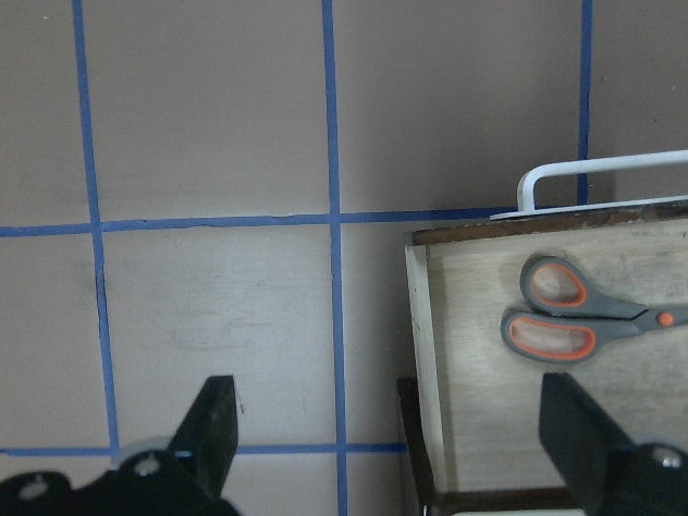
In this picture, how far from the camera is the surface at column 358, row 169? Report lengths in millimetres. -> 491
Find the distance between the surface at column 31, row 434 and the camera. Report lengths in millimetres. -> 535
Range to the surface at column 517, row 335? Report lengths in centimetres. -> 38.2
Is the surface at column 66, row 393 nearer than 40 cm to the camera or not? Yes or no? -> no
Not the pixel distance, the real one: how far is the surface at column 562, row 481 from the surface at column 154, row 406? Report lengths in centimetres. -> 38.8
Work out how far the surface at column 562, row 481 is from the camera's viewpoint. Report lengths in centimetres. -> 38.4
